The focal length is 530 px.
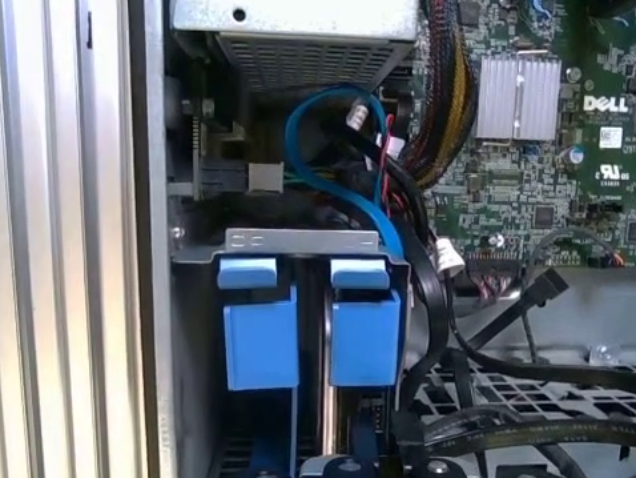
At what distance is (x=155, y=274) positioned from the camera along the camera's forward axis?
5.43 inches

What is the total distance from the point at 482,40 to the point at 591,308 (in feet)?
0.564

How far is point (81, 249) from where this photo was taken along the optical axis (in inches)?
11.95

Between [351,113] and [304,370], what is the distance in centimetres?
10.3

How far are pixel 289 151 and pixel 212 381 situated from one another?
10.0 cm

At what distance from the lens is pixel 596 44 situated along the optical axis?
11.10 inches

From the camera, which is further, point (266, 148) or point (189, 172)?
point (266, 148)

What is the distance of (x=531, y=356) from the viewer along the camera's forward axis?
30.7cm

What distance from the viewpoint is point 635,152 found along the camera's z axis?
290mm

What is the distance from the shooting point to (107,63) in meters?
0.296

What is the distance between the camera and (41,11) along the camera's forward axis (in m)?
0.290

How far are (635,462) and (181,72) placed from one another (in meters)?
0.243

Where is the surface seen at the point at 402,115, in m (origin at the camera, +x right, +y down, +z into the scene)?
(0.042, -0.061, 0.264)

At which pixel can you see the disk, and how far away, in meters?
[363, 332], 0.154 meters

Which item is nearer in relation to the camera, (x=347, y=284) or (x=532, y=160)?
(x=347, y=284)

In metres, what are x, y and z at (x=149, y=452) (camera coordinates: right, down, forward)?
(-0.047, 0.059, 0.144)

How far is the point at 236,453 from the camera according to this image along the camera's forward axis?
0.245m
